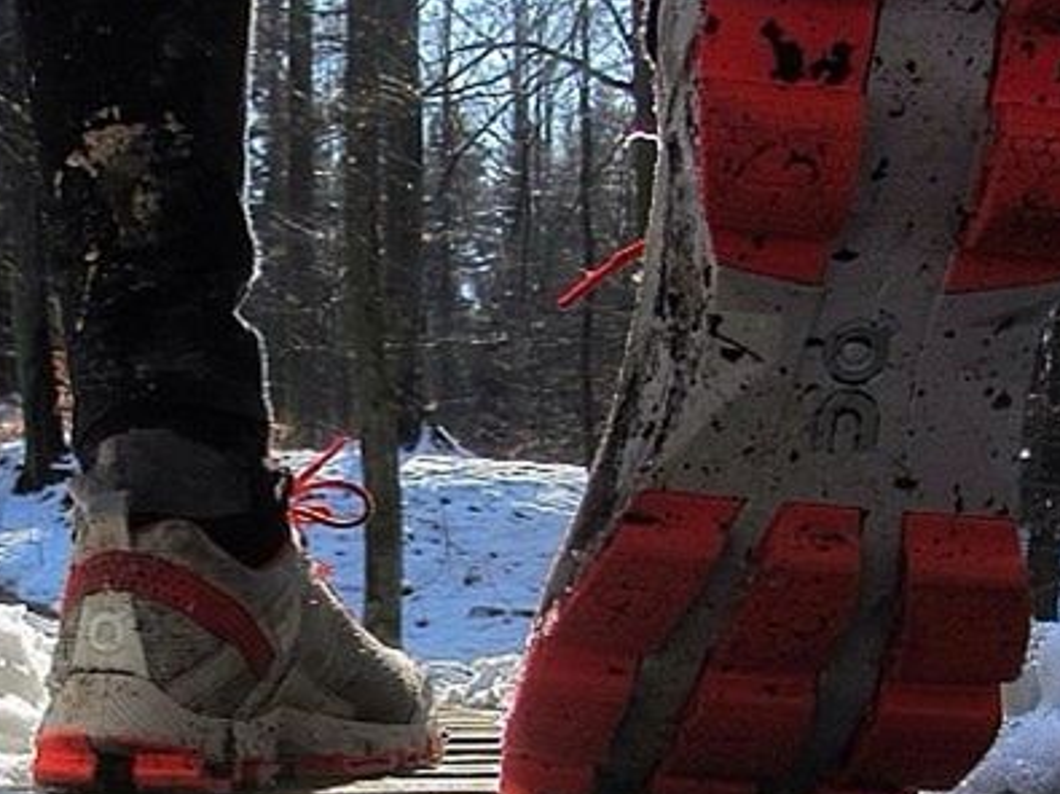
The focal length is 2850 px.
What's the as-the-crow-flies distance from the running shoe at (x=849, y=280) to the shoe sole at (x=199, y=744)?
In the real scene, the running shoe at (x=849, y=280) and the shoe sole at (x=199, y=744) are separated by 25.1 centimetres, point to point.
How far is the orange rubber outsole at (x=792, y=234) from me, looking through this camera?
The orange rubber outsole at (x=792, y=234) has a depth from the camera of 61.7 centimetres.
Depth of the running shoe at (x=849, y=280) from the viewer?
In camera coordinates, the running shoe at (x=849, y=280) has a depth of 62.6 centimetres.
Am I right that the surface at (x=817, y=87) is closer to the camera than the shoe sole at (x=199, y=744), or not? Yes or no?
Yes.
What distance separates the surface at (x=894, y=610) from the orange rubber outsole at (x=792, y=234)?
As the crow flies, the surface at (x=894, y=610) to the orange rubber outsole at (x=792, y=234) is 8.7 centimetres.
